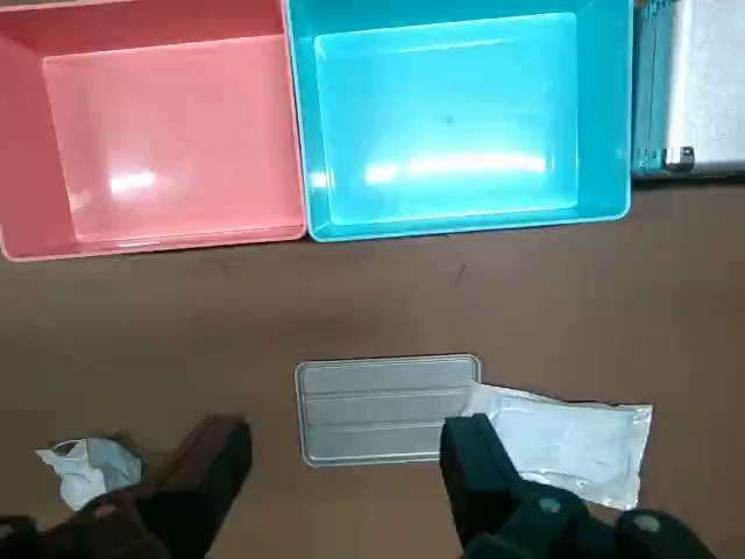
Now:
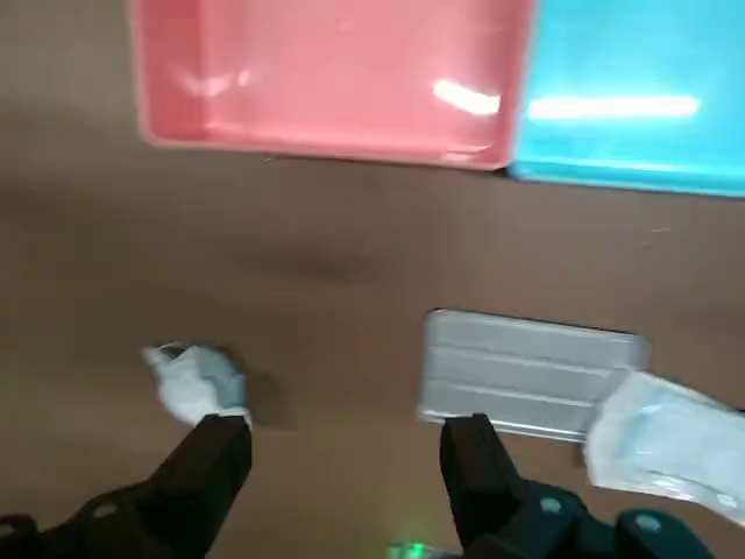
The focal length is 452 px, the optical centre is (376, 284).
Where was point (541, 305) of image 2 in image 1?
[386, 343]
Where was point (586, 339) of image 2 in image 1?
[430, 365]
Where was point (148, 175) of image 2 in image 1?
[23, 289]
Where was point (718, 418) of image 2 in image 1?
[553, 412]
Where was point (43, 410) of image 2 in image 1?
out of view
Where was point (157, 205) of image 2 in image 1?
[35, 314]
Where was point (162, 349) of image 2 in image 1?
[57, 448]
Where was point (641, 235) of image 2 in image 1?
[449, 270]
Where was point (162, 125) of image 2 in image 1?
[19, 245]
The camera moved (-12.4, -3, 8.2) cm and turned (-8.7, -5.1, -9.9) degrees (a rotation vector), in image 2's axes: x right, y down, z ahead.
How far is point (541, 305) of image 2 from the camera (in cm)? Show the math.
In image 1: (386, 343)
Lens distortion: small
With the camera's turn undone = (386, 343) rotated by (8.7, 5.1, 9.9) degrees = (422, 279)
Shift in x = 422 - 541 = -119 px
Pixels from centre = 422 - 376 = 46 px
Depth = (focal length * move right - pixels from centre * move ahead) / shift = (452 * (-12.4) - 46 * 8.2) / (-119) = (-5604.8 - 377.2) / (-119) = -5982 / (-119) = 50.3 cm
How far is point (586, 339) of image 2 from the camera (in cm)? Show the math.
In image 1: (430, 365)
Lens distortion: small
With the camera's turn undone = (430, 365) rotated by (8.7, 5.1, 9.9) degrees = (461, 308)
Shift in x = 461 - 586 = -125 px
Pixels from centre = 461 - 376 = 85 px
Depth = (focal length * move right - pixels from centre * move ahead) / shift = (452 * (-12.4) - 85 * 8.2) / (-125) = (-5604.8 - 697) / (-125) = -6301.8 / (-125) = 50.4 cm
